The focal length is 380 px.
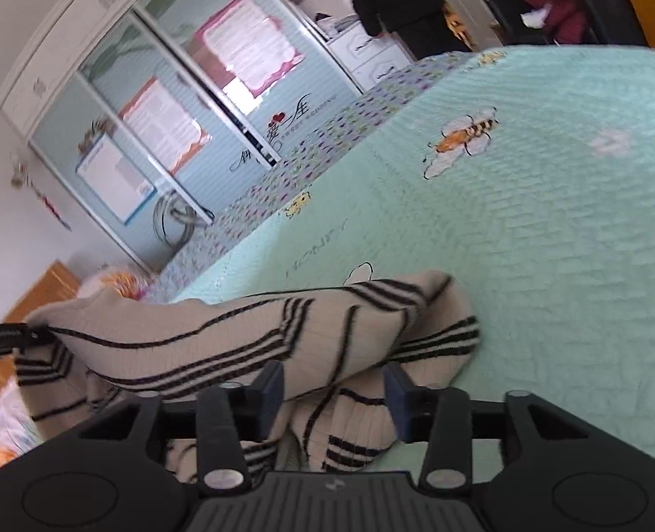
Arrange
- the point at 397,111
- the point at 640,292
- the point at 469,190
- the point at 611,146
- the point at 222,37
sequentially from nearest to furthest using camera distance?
the point at 640,292 < the point at 611,146 < the point at 469,190 < the point at 397,111 < the point at 222,37

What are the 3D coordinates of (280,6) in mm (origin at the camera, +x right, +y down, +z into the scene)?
(-304, -1643, 1968)

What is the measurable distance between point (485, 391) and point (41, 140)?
3224 mm

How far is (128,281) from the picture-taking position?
1681 millimetres

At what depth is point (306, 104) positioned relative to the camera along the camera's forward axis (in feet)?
7.510

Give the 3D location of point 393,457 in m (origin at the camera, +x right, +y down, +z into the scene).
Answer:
(0.042, 0.123, 0.219)

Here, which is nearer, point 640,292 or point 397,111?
point 640,292

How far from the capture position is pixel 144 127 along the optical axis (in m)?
2.283

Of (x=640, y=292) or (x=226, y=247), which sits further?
(x=226, y=247)

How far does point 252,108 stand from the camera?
2287mm

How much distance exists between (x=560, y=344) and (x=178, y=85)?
8.538 ft

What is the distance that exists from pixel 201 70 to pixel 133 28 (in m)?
0.627

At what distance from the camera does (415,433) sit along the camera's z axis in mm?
85

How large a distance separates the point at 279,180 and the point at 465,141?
0.882m

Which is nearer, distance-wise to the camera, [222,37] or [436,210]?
[436,210]

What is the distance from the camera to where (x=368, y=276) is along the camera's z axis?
0.419 m

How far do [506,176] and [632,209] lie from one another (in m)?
0.165

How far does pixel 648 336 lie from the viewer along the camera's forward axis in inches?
5.96

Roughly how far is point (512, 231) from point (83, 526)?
0.337 metres

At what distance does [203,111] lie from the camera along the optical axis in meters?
2.278

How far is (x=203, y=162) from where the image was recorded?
2.444 m

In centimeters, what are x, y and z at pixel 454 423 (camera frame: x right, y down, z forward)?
(2.7, 3.4, 7.3)

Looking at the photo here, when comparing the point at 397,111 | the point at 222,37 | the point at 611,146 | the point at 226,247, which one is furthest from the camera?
the point at 222,37
